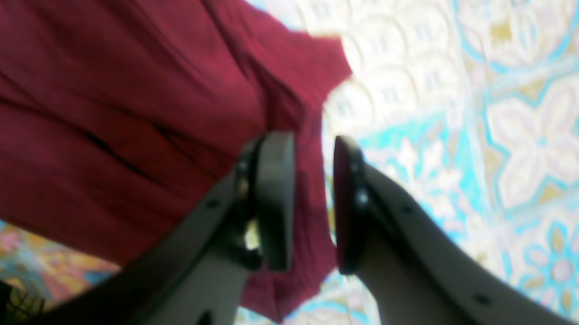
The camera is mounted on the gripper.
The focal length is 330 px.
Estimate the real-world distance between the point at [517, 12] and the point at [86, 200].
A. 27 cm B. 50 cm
A.
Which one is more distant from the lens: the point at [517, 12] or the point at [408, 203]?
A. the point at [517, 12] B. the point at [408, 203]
A.
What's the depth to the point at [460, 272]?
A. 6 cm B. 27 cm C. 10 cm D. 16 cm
A.
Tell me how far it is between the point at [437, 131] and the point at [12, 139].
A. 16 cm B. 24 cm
B.
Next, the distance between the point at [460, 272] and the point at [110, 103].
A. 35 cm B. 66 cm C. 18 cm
C.
